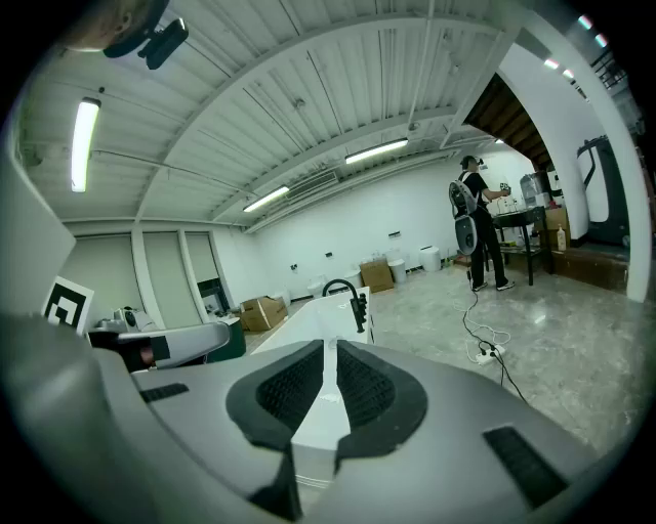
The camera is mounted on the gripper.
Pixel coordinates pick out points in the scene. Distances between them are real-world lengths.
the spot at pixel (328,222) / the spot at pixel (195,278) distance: 3.41 metres
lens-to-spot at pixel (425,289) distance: 2.35 metres
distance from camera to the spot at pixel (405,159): 3.15 metres
